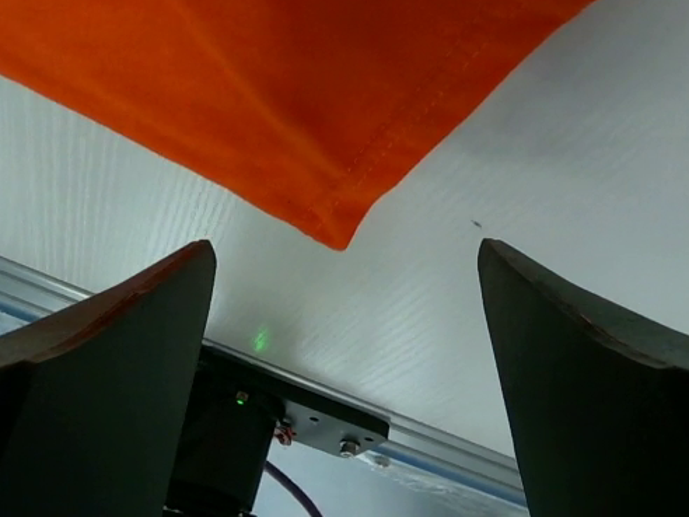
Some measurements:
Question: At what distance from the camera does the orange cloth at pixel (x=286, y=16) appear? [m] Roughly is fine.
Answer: 0.15 m

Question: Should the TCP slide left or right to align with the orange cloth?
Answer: left

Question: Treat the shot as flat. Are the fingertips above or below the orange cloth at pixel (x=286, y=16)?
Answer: below

